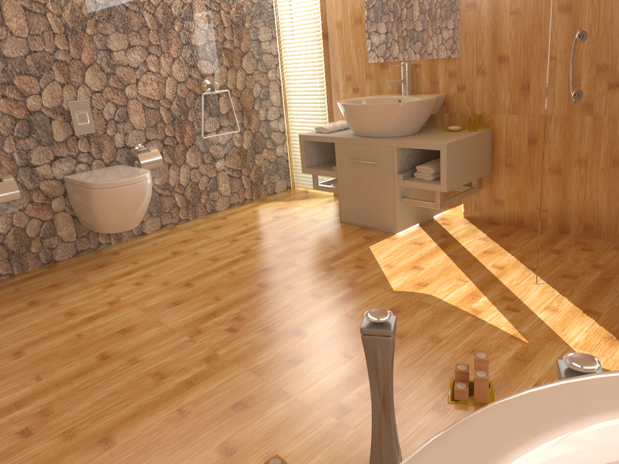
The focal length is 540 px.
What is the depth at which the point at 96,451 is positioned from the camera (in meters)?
1.62

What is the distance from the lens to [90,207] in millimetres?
3036

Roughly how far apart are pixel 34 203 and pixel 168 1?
5.07 ft

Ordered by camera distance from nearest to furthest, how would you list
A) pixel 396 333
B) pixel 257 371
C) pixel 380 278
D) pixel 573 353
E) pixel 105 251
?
pixel 573 353, pixel 257 371, pixel 396 333, pixel 380 278, pixel 105 251

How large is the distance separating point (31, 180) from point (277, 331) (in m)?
1.84

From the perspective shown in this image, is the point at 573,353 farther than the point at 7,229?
No

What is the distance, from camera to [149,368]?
204 centimetres

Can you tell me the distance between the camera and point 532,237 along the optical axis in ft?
9.86

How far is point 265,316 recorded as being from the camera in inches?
93.1

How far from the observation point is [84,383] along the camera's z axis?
198 cm

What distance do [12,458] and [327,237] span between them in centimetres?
206

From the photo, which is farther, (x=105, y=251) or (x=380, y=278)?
(x=105, y=251)

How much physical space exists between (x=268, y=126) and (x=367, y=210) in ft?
4.33

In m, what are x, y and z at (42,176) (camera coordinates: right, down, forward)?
(-1.55, -0.32, 3.12)

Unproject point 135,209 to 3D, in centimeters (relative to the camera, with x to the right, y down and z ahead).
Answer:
(-100, -13, 308)

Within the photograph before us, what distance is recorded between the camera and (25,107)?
2997 mm

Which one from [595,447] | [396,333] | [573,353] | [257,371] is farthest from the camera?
[396,333]

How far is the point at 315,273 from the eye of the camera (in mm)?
2783

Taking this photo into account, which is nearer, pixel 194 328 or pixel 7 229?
pixel 194 328

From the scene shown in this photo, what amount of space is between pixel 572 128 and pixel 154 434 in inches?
76.4

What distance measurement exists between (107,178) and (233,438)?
1910 mm

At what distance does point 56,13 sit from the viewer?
9.93ft

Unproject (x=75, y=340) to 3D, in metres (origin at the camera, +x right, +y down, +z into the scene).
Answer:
(-1.01, 0.47, 2.31)
